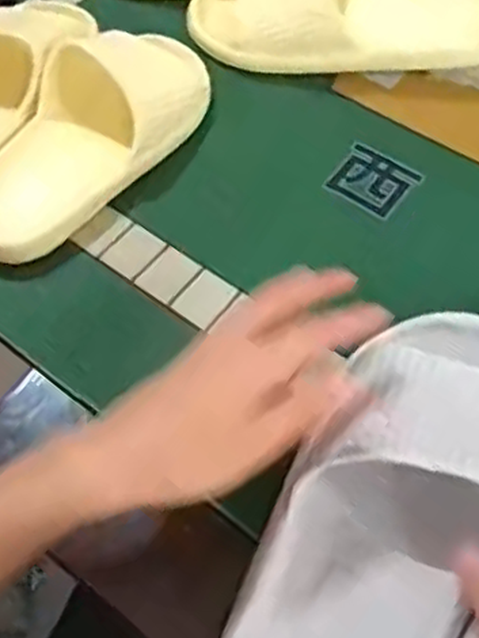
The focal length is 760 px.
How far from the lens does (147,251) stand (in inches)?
20.45

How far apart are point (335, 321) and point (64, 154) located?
9.73 inches

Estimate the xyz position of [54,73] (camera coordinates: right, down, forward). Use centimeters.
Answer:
(-13.7, -18.1, 54.4)

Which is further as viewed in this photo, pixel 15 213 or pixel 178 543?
pixel 15 213

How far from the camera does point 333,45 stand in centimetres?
60.8

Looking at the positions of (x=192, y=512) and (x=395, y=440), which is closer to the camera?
(x=395, y=440)

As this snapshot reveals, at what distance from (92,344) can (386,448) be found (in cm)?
21.3

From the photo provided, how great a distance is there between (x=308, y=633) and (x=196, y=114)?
371mm

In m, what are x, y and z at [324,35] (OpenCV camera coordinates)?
(0.069, -0.230, 0.608)

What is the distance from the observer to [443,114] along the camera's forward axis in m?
0.618

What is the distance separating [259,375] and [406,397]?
0.304 ft

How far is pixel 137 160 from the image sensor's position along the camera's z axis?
1.765ft

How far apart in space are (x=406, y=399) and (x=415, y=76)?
329 mm

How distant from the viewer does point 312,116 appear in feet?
1.990

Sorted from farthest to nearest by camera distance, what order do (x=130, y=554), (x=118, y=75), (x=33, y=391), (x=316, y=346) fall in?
1. (x=118, y=75)
2. (x=33, y=391)
3. (x=130, y=554)
4. (x=316, y=346)

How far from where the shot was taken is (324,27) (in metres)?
0.606

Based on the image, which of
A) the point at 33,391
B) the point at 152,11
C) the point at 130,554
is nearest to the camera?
the point at 130,554

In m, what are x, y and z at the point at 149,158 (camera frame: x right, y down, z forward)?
(-0.066, -0.118, 0.547)

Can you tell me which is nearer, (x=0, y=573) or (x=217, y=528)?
(x=0, y=573)

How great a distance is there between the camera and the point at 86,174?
20.35 inches

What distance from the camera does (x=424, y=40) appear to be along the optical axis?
1.998ft

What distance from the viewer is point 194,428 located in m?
0.346

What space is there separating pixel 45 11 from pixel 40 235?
0.805 ft
